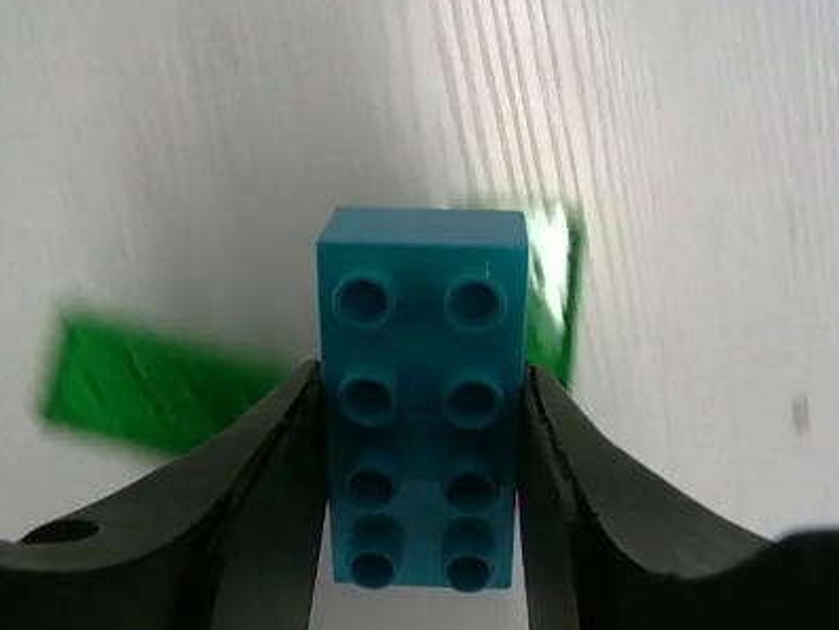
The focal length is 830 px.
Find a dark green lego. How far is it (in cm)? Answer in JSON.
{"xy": [161, 394], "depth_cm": 21.4}
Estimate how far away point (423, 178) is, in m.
0.218
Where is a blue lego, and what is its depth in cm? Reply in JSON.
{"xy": [421, 284], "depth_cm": 12.5}
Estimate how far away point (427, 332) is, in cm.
12.7
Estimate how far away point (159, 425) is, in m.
0.214
